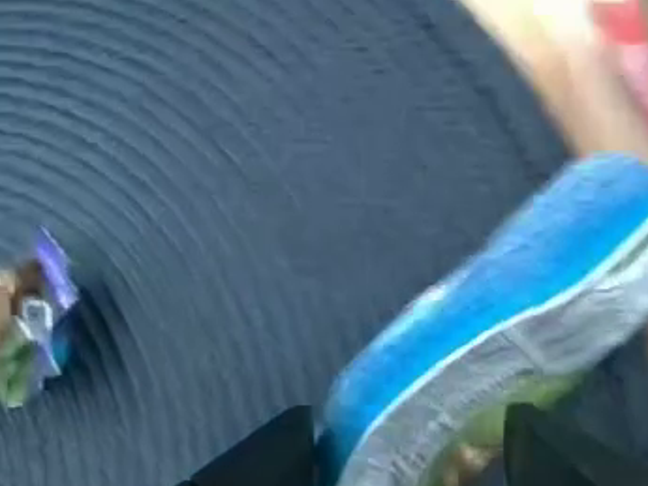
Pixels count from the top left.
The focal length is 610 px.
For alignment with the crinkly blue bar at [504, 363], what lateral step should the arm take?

Right by 0.6 in.

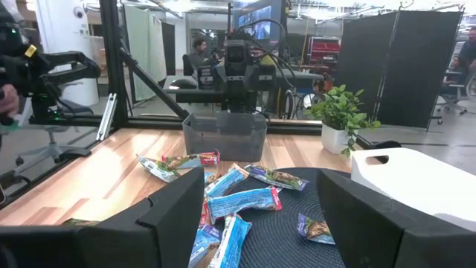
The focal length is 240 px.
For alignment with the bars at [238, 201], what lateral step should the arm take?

Left by 0.5 in.

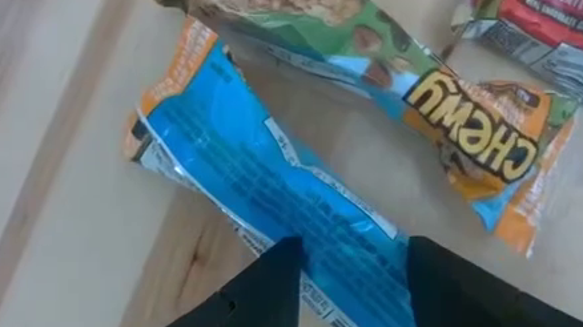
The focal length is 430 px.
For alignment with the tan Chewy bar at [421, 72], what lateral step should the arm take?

Right by 0.5 in.

